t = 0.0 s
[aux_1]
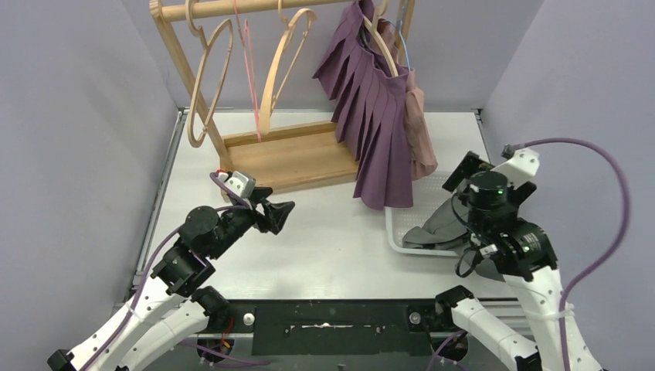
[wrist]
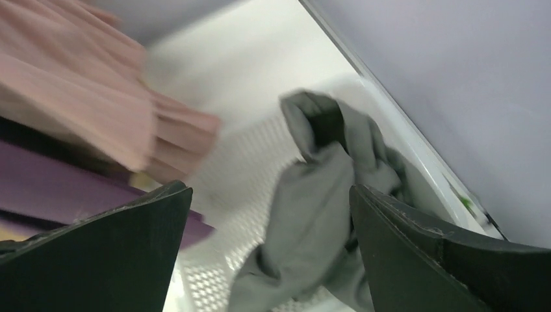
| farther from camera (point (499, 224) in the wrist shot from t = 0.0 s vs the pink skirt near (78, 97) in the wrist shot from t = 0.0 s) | Point (499, 224) in the wrist shot from t = 0.0 s |
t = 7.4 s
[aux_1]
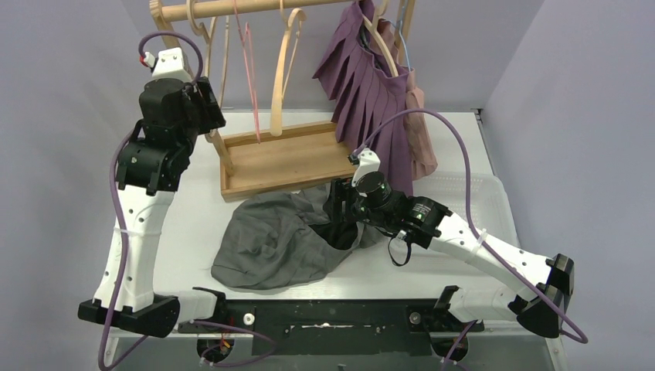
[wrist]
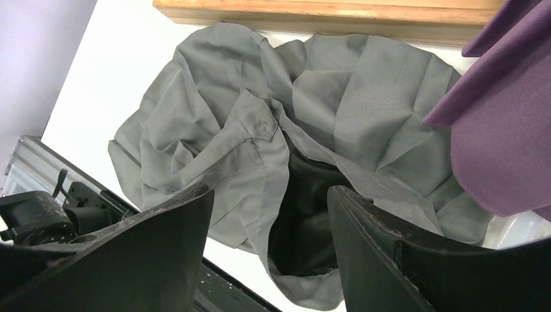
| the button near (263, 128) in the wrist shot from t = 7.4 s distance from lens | 349 mm |
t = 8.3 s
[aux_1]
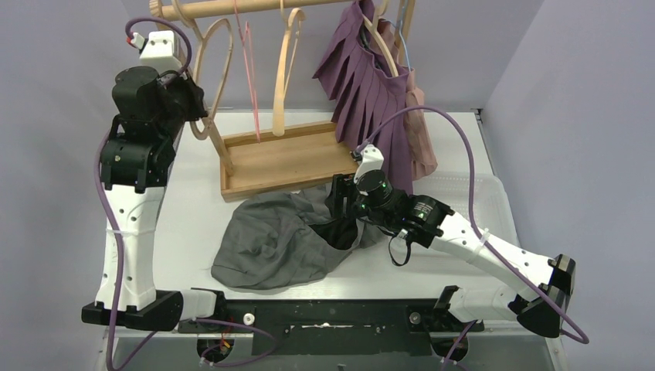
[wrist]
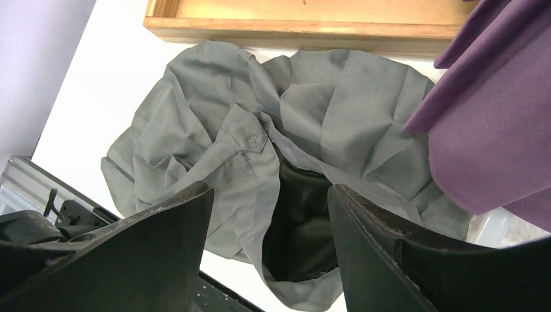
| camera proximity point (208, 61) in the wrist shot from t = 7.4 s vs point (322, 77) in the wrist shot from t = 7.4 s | Point (322, 77) in the wrist shot from t = 7.4 s |
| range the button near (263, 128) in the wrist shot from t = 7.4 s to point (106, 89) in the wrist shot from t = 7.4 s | 343 mm |
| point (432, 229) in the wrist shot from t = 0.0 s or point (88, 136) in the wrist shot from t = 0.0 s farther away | Point (88, 136) in the wrist shot from t = 0.0 s |
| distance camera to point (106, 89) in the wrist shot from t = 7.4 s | 507 mm |
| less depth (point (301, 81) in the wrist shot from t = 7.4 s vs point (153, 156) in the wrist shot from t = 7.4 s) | Point (301, 81) in the wrist shot from t = 7.4 s |
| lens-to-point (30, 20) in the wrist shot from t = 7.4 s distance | 503 mm |
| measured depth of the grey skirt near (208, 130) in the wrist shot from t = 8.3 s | 401 mm |
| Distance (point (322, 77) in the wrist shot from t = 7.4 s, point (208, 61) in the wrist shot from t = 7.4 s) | 206 mm |
